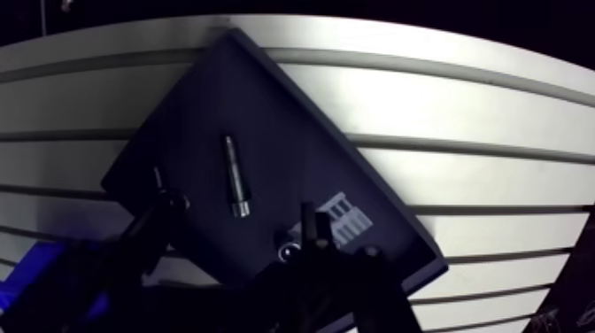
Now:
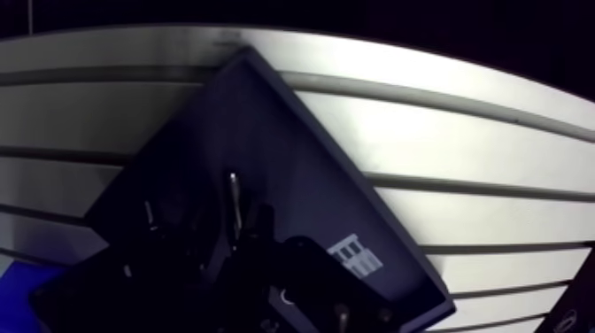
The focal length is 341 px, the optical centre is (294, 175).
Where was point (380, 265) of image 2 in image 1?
[370, 224]
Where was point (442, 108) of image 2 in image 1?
[415, 72]
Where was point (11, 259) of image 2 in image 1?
[34, 241]
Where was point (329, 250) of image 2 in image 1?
[320, 208]
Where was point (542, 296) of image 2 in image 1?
[543, 264]
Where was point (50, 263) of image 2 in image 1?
[70, 240]
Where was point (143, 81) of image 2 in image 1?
[150, 64]
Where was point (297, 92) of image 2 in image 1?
[281, 64]
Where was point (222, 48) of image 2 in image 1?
[213, 31]
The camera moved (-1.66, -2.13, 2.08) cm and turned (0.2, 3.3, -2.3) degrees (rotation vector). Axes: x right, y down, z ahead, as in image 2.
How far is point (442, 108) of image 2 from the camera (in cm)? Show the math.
Match in image 1: (415, 72)
Lens distortion: too large to triangulate
Depth by eye ≈ 16.8 cm
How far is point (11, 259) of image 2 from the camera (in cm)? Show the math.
Match in image 1: (34, 241)
Lens distortion: too large to triangulate
Depth by eye ≈ 21.7 cm
